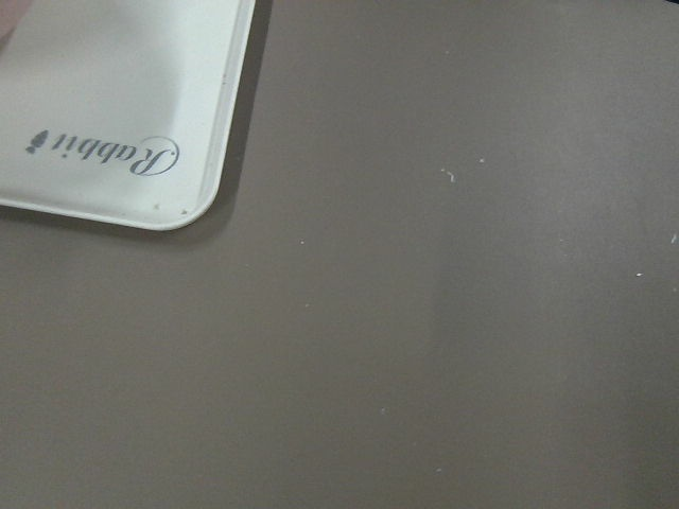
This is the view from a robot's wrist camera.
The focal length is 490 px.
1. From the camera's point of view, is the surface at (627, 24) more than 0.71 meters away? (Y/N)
N.
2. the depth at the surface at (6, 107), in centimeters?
Its depth is about 30.0 centimeters.
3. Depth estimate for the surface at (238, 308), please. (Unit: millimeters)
The surface at (238, 308) sits about 296 millimeters away.
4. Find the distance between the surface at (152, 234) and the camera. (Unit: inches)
It's roughly 11.8 inches from the lens.
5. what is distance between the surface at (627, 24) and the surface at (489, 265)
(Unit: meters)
Somewhere around 0.233 meters.
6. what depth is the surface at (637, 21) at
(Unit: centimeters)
38.4 centimeters, roughly.
